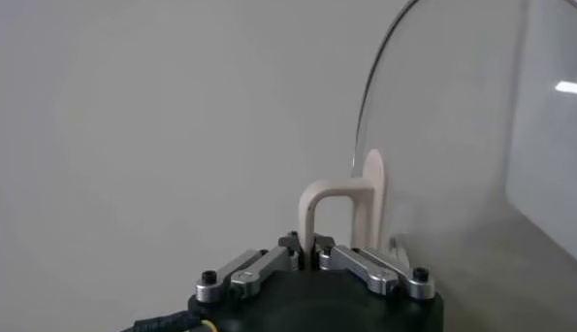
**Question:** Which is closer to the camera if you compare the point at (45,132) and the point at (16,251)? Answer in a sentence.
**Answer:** Between the point at (45,132) and the point at (16,251), the one more in the foreground is the point at (45,132).

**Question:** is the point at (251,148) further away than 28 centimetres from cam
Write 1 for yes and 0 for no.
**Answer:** 1

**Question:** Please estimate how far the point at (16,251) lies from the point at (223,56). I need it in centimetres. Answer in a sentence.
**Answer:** The point at (223,56) lies at a distance from the point at (16,251) of about 70.8 centimetres.

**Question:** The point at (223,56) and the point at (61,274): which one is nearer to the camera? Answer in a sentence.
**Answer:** The nearer to the camera, of the point at (223,56) and the point at (61,274), is the point at (223,56).

